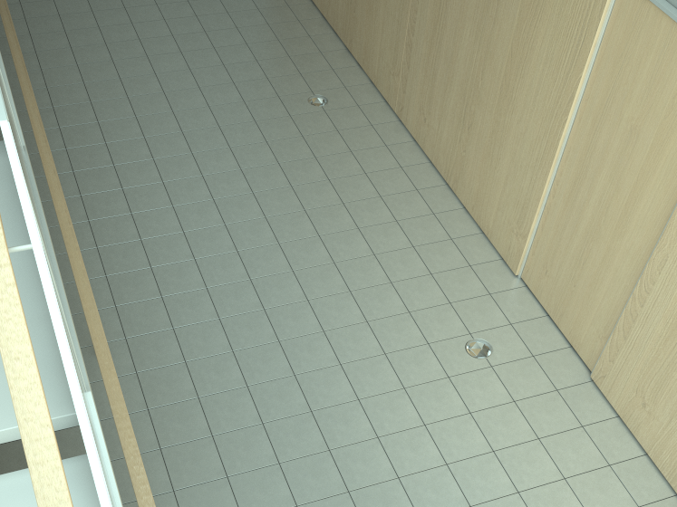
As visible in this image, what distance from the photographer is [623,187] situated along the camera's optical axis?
4786mm

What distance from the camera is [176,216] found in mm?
6208

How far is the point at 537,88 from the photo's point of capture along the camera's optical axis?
544cm

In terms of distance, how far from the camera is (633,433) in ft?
15.8

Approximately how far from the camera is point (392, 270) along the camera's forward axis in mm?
5907

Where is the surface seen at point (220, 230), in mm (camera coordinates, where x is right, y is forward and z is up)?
(-892, 6117, 159)

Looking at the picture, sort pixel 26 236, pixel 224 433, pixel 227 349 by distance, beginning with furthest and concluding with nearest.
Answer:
1. pixel 227 349
2. pixel 224 433
3. pixel 26 236

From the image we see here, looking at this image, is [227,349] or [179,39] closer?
[227,349]

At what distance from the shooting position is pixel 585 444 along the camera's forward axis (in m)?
4.74

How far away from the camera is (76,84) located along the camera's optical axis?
7.55 metres

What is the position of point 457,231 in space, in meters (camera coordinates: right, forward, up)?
(0.92, 6.32, 0.15)

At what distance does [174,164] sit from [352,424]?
2.99 m

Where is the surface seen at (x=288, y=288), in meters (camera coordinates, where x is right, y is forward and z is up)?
(-0.36, 5.67, -0.25)

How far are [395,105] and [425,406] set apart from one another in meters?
3.42

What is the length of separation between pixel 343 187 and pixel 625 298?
2606mm

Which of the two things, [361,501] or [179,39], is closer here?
[361,501]

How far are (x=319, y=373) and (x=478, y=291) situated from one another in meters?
1.44

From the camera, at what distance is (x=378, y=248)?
6.09m

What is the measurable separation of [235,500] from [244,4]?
6.08 metres

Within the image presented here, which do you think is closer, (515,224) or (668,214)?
(668,214)

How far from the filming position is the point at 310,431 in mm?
4669

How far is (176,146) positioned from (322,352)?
8.54ft

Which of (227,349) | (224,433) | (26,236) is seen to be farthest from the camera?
(227,349)
